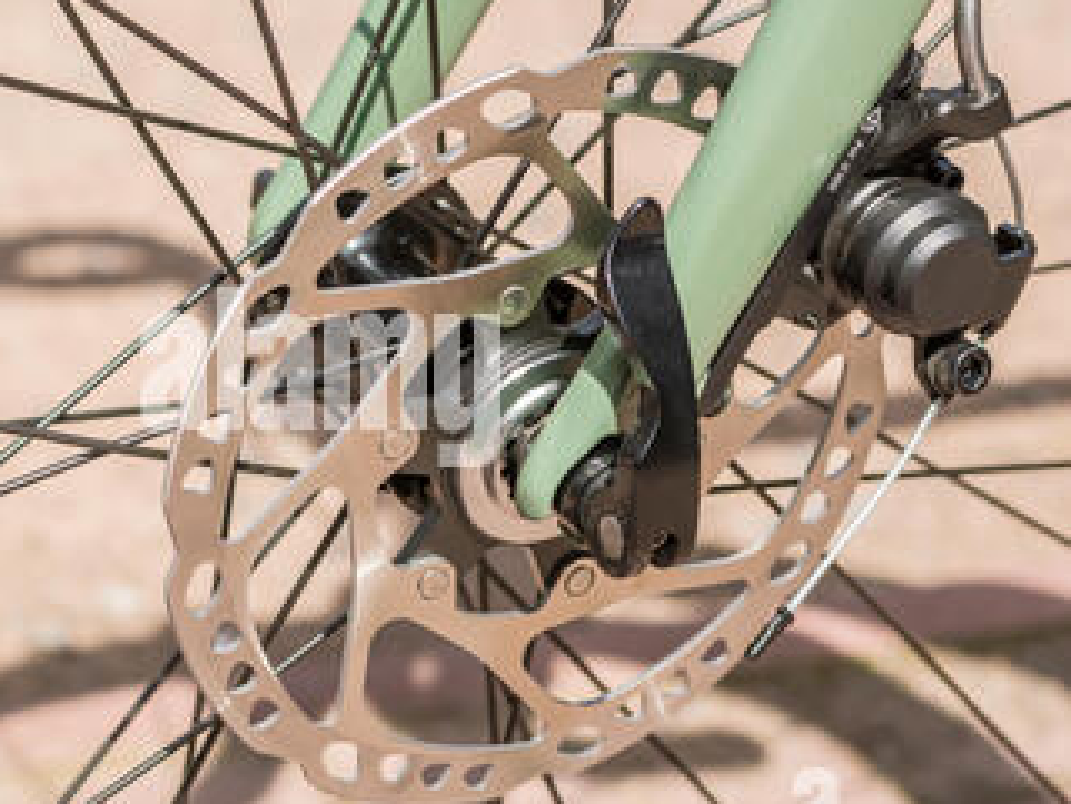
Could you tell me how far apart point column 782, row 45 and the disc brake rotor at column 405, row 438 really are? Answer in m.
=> Approximately 0.102m
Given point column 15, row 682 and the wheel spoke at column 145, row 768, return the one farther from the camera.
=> Point column 15, row 682
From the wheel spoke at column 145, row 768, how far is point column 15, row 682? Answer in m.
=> Approximately 0.130m
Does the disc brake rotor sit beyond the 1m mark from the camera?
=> No
